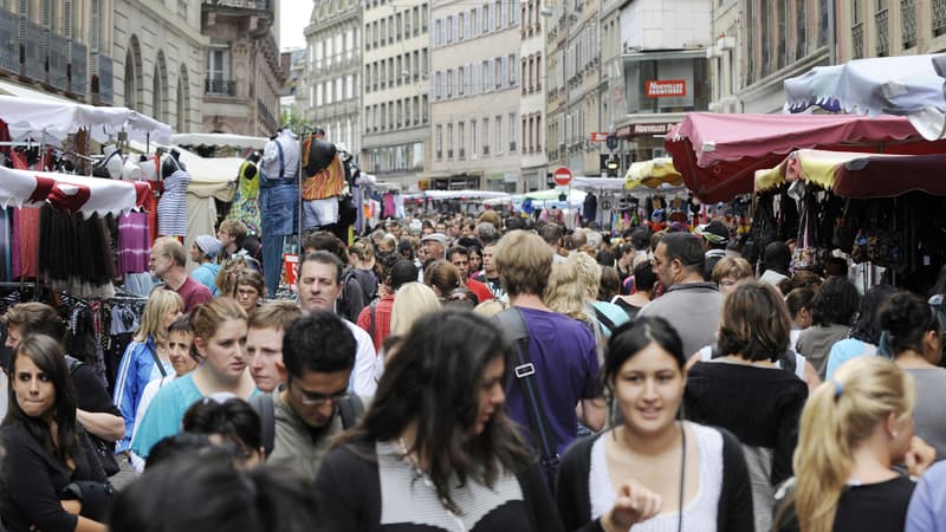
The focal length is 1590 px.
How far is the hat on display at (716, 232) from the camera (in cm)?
1832.8
